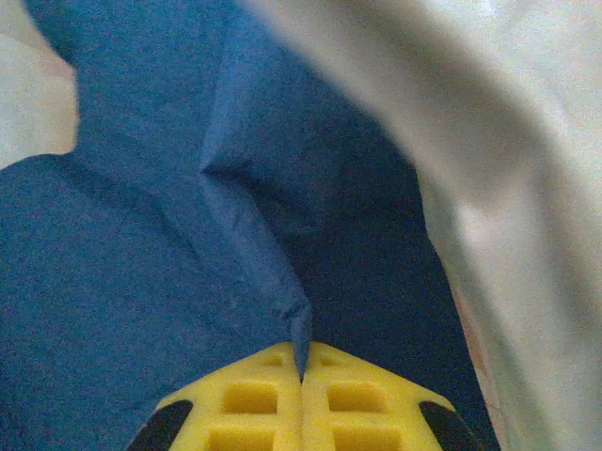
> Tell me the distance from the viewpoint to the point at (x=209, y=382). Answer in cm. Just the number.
7.0
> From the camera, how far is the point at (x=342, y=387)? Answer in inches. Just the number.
2.8
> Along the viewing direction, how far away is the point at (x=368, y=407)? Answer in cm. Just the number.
7.2
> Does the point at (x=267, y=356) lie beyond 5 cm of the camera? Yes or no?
yes
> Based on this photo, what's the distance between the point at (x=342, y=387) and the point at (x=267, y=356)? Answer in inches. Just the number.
0.7
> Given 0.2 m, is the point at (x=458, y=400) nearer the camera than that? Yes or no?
yes
